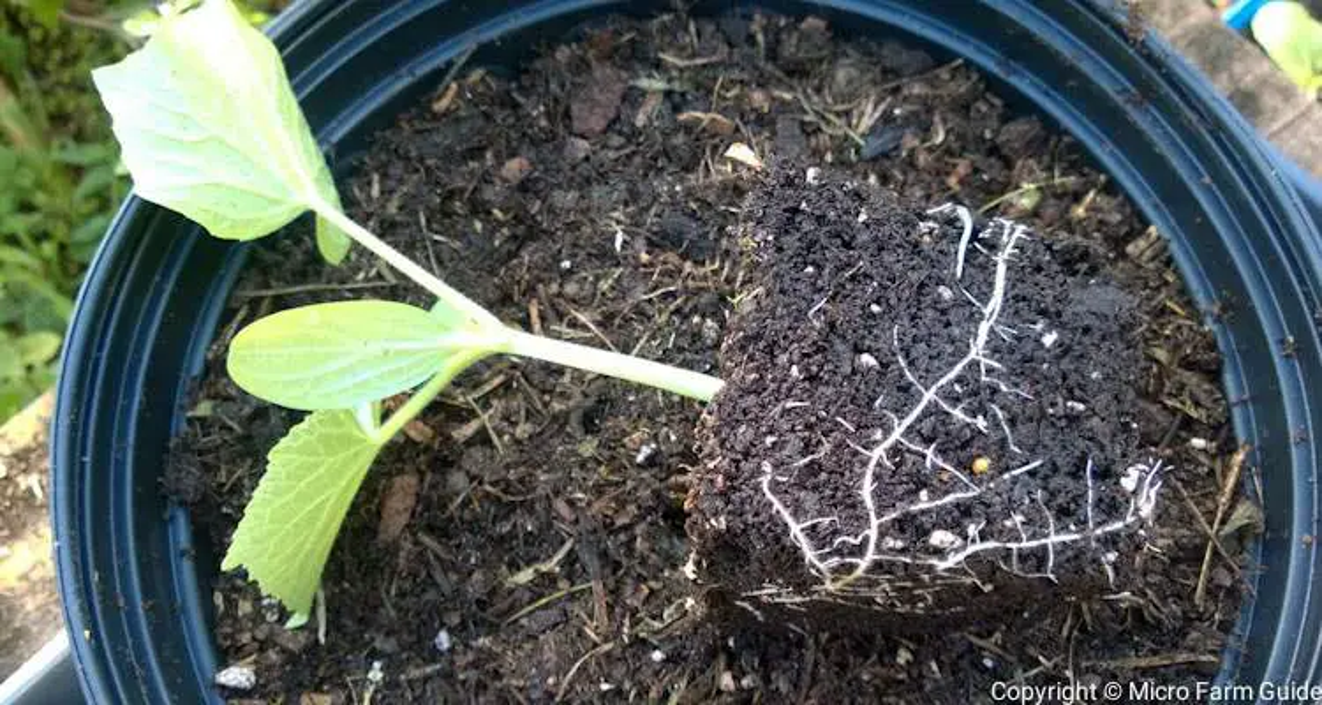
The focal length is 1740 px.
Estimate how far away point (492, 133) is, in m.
0.306
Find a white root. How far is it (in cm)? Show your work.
Position in the image: (947, 547)
Endpoints: (848, 603), (1024, 230)
Size in the image = sqrt((1024 - 848)^2 + (603 - 230)^2) = 412 px
True size: about 5.5 cm
Distance from the camera = focal length * true size / size in the image = 1740 * 5.5 / 412 = 23.2 cm
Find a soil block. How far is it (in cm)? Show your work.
Position in the image: (919, 418)
Endpoints: (739, 312), (1141, 549)
Size in the image = sqrt((1141 - 739)^2 + (549 - 312)^2) = 467 px
True size: about 6.4 cm
Distance from the camera = focal length * true size / size in the image = 1740 * 6.4 / 467 = 23.8 cm
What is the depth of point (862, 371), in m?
0.241
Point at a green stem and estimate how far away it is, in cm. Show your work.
Position in the image: (616, 365)
Endpoints: (510, 341), (718, 390)
Size in the image = sqrt((718 - 510)^2 + (390 - 341)^2) = 214 px
True size: about 3.1 cm
Distance from the camera = focal length * true size / size in the image = 1740 * 3.1 / 214 = 25.2 cm
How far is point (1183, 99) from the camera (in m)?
0.279
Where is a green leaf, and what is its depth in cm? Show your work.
Position in the image: (342, 353)
Endpoints: (228, 365), (478, 339)
Size in the image = sqrt((478 - 228)^2 + (365 - 339)^2) = 251 px
True size: about 3.6 cm
Distance from the camera = focal length * true size / size in the image = 1740 * 3.6 / 251 = 25.0 cm
